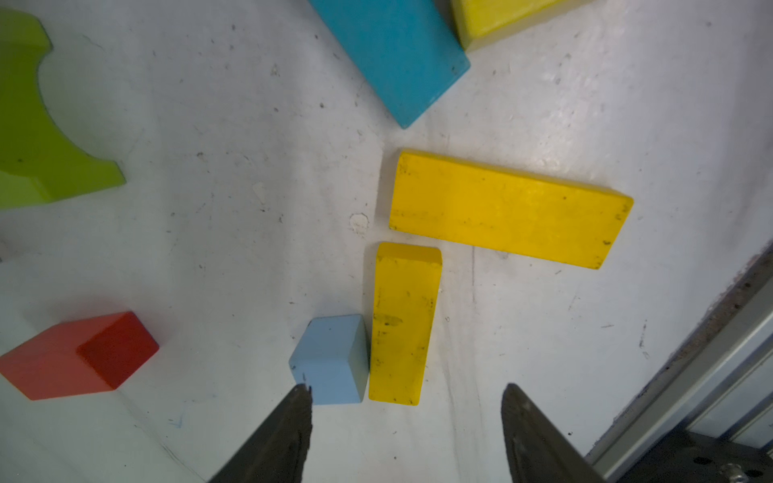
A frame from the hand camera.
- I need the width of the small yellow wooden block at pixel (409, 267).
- About 3cm
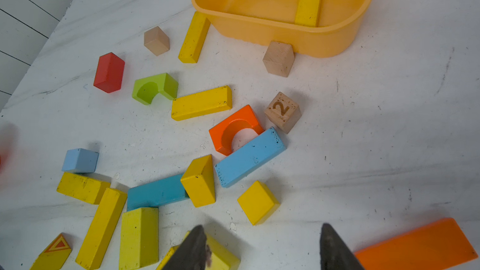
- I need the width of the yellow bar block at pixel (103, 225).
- About 3cm
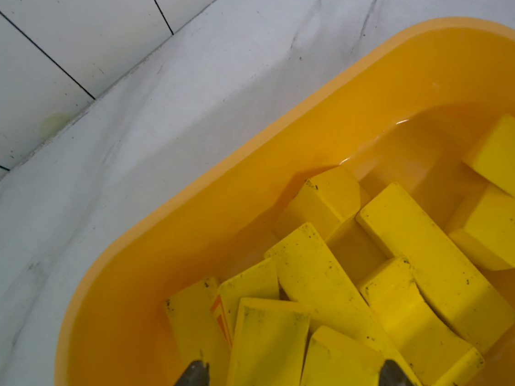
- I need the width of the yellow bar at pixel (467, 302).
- About 3cm
